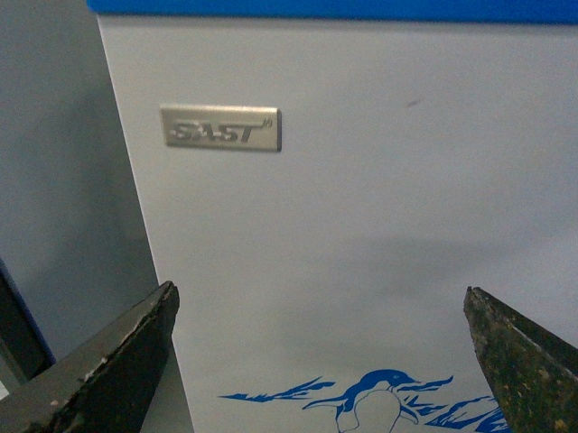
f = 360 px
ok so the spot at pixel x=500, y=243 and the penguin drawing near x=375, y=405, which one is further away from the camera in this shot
The penguin drawing near x=375, y=405.

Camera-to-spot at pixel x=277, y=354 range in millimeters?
Approx. 298 millimeters.

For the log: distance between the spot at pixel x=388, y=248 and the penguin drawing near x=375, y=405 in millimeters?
Approx. 166 millimeters.

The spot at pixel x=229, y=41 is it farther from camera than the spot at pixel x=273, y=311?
No.

